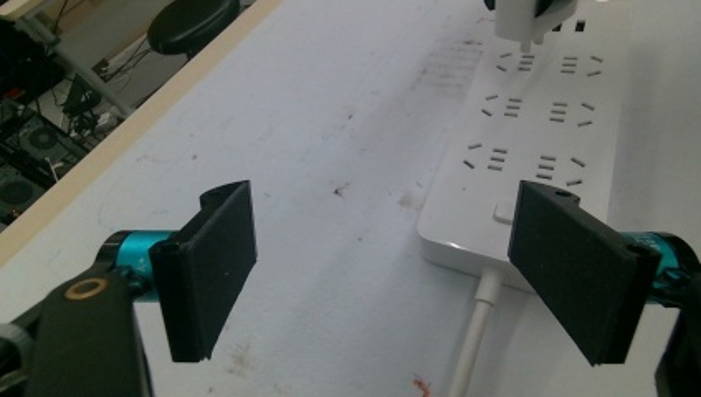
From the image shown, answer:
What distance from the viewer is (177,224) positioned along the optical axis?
0.944ft

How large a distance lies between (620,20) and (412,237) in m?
0.202

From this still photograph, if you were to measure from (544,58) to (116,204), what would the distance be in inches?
14.41

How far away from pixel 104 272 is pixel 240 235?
0.032m

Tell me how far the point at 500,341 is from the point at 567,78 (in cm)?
16.5

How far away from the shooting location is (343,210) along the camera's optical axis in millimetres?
251

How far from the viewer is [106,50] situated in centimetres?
155.8

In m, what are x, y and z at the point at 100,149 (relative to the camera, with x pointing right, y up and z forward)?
(-0.286, 0.056, 0.405)

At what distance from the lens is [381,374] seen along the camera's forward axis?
7.34 inches

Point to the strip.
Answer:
[531, 124]

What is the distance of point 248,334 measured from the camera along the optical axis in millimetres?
219

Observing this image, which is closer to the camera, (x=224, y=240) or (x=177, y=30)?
(x=224, y=240)

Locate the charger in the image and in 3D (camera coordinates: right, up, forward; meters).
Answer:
[523,19], at (0.095, 0.099, 0.196)

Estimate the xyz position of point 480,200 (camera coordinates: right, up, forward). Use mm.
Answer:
(70, -1, 193)

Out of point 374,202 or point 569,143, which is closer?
point 569,143

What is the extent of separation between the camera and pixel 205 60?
444mm

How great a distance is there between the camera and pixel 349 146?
0.927ft

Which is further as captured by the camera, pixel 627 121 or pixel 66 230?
pixel 66 230

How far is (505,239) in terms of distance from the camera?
0.178 meters
